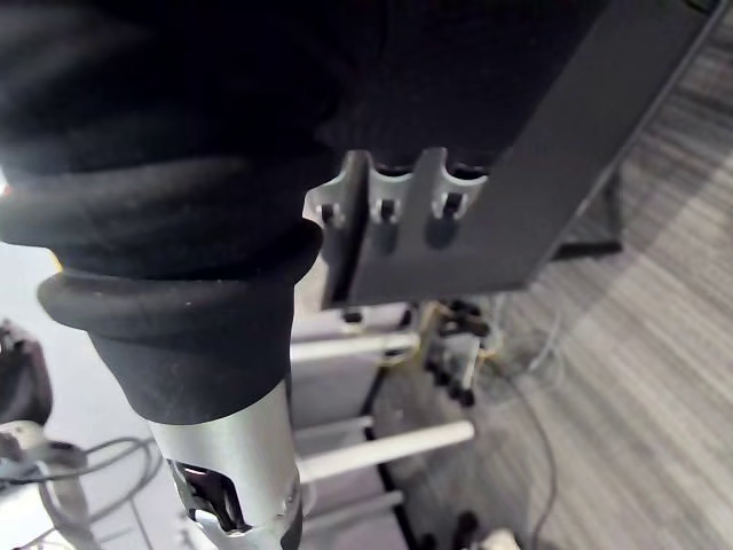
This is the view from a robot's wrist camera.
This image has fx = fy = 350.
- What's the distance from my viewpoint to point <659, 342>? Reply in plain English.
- Looking through the camera, point <659, 342> is about 617 mm away.
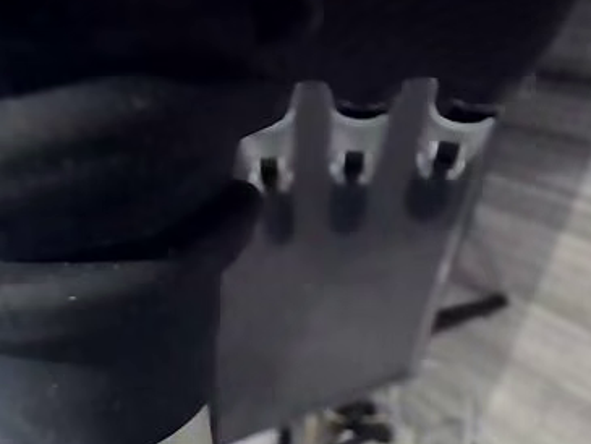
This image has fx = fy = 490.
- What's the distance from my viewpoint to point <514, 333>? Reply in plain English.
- Looking through the camera, point <514, 333> is about 749 mm away.
